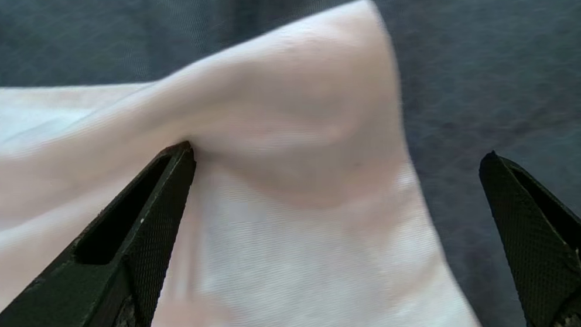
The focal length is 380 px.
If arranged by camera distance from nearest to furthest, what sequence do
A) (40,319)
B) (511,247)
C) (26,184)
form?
1. (40,319)
2. (511,247)
3. (26,184)

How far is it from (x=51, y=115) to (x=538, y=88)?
179 mm

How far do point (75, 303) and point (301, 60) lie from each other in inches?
3.06

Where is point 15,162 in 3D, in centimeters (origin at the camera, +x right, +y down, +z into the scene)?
(-9.2, 0.0, 13.0)

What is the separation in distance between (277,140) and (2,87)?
0.12m

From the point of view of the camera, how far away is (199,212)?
0.13 metres

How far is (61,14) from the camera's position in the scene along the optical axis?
15.1 centimetres

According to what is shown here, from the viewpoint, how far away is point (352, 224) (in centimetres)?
12.9

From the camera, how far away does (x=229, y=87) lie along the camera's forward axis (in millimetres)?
113

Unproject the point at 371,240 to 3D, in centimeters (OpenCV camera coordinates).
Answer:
(2.8, 2.7, 12.8)

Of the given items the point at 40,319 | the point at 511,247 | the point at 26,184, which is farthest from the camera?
the point at 26,184

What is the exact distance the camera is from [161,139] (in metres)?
0.12

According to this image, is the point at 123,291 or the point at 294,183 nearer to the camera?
the point at 123,291

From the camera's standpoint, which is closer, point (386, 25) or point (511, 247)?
point (511, 247)

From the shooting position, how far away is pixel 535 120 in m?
0.14

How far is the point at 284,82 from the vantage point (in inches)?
4.28

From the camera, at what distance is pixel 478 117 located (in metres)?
0.14

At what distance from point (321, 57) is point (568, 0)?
0.10m

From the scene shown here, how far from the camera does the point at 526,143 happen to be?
0.444ft

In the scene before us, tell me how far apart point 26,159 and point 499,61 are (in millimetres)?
172

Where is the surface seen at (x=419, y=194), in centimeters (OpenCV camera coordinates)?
(4.6, 1.1, 13.2)

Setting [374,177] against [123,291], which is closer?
[123,291]

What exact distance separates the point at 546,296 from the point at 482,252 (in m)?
0.06
